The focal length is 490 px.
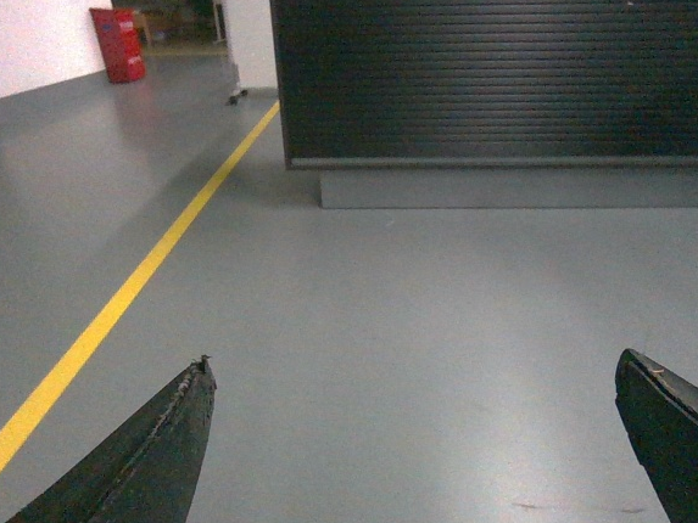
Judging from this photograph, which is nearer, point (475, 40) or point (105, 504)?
point (105, 504)

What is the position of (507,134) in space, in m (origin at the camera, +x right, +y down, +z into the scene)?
(0.470, -0.379, 1.449)

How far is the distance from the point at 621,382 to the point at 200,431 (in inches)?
3.25

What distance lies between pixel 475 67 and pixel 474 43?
63 mm

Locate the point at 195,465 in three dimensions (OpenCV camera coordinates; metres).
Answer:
(-0.029, 0.038, 0.091)

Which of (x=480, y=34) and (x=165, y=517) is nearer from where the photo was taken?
(x=165, y=517)

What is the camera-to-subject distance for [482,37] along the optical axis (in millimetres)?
1335

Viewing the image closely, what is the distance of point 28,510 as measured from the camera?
67mm

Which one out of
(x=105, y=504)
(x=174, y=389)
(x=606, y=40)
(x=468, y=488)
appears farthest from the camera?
(x=606, y=40)

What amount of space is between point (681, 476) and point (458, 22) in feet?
4.734

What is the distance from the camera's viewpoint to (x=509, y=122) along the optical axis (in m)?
1.432

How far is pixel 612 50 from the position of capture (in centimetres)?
131.8

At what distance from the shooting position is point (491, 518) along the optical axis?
0.666m

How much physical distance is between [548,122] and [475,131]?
213 millimetres

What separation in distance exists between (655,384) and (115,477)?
0.289ft

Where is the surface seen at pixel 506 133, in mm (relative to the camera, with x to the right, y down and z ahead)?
(465, -382, 1447)

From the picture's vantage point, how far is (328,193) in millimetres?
1636

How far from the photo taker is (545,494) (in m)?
0.690

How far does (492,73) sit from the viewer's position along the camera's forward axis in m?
1.376

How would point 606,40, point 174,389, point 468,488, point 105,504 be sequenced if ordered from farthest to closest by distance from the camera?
point 606,40 > point 468,488 > point 174,389 > point 105,504

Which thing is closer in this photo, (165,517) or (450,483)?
(165,517)

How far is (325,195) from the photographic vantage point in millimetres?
1639

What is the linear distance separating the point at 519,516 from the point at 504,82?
3.752 ft
